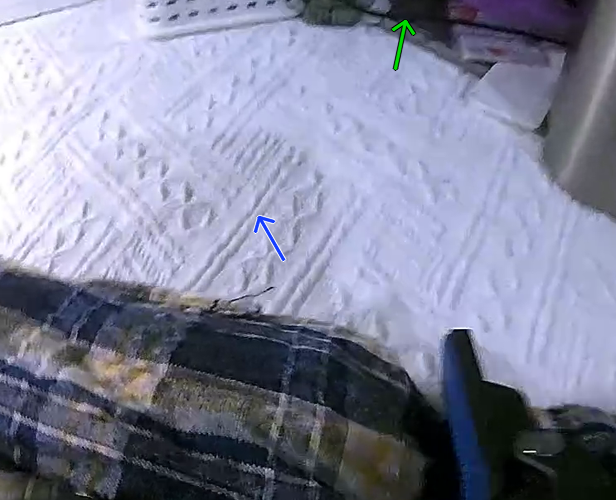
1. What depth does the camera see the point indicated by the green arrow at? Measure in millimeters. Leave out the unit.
254
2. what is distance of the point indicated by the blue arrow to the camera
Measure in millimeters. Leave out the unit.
186
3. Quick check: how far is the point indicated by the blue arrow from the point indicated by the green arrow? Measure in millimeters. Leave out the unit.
148
